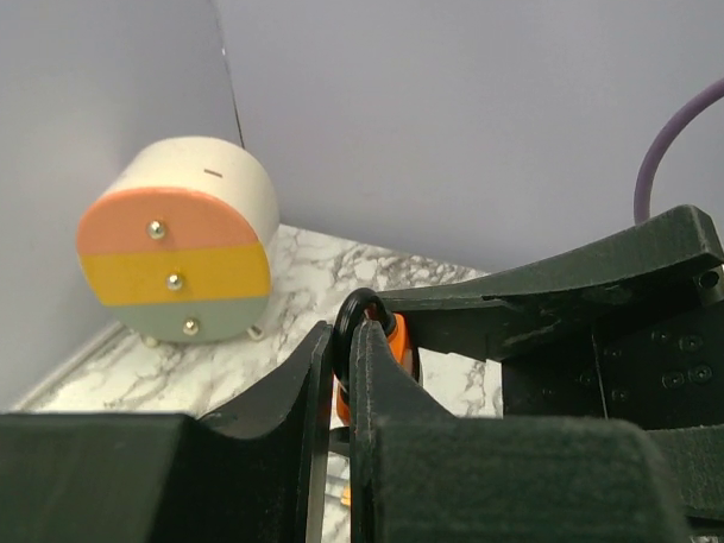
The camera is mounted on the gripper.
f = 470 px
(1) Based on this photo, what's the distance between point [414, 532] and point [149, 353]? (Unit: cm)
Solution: 71.4 cm
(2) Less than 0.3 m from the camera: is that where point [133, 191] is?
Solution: no
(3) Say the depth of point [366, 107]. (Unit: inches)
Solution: 30.2 in
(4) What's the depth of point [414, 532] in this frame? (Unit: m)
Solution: 0.029 m
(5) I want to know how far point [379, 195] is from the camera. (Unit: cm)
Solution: 85.2 cm
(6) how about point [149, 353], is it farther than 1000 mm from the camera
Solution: no
